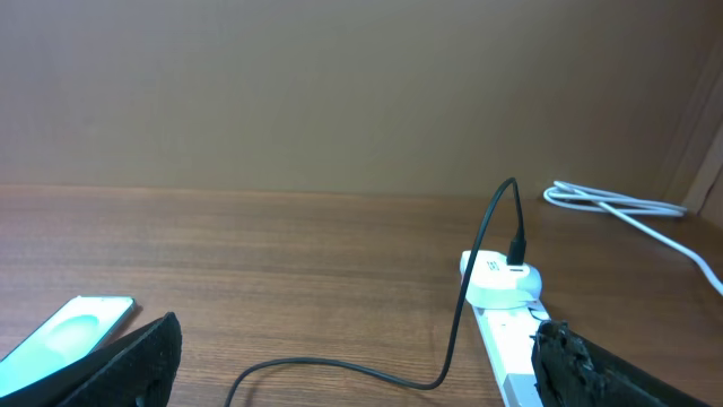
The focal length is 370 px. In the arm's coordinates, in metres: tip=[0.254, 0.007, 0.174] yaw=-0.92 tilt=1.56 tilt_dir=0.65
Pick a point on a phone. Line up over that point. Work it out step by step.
Phone: at (86, 320)
Going straight down, the gripper lands: below the image
Offset right in the image ≈ -0.251 m
Offset up in the image ≈ 0.189 m
Image right, in the arm's axes = (cos(yaw), sin(yaw)) = (cos(-0.92), sin(-0.92)) = (0.606, -0.796)
Image up, in the arm's axes = (-sin(yaw), cos(yaw)) = (0.796, 0.606)
Move = offset right × image right + offset up × image up = -0.251 × (0.606, -0.796) + 0.189 × (0.796, 0.606) = (-0.002, 0.314) m
Goal = tip + move = (0.254, 0.007) + (-0.002, 0.314) = (0.252, 0.321) m
Distance to move = √((-0.002)² + 0.314²) = 0.314 m
Lined up before the move (within 0.02 m)? 0.314 ≥ 0.02, so no
